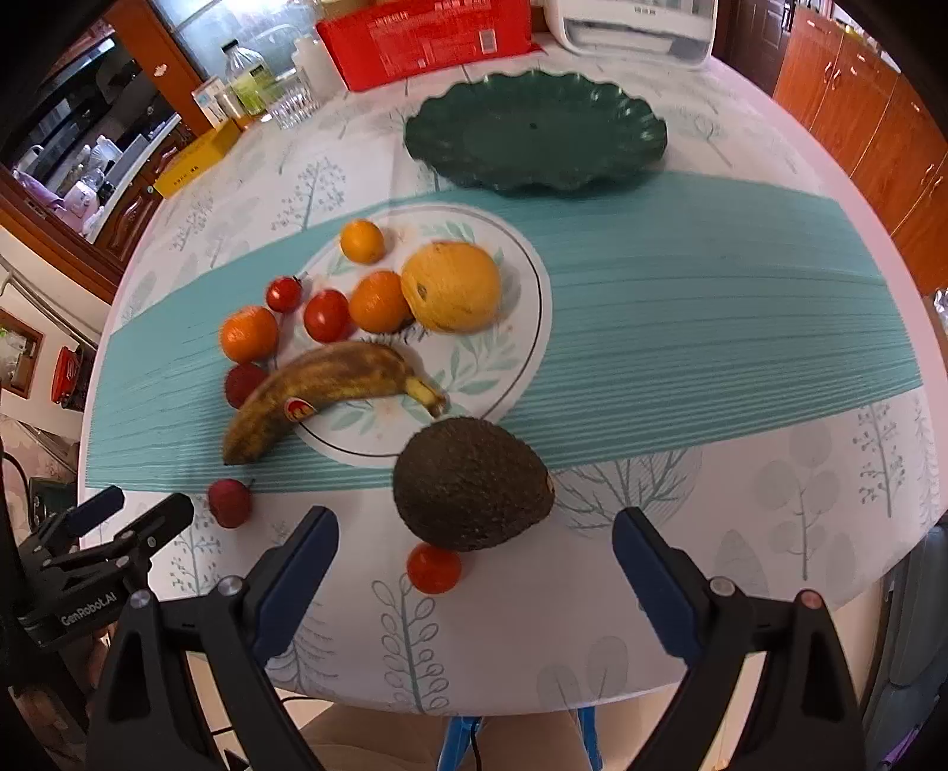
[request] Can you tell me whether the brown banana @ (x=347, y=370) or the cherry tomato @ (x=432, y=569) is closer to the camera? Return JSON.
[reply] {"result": "cherry tomato"}
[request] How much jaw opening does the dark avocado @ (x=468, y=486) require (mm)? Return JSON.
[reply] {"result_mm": 62}
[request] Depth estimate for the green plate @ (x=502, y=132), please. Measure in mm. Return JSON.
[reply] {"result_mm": 265}
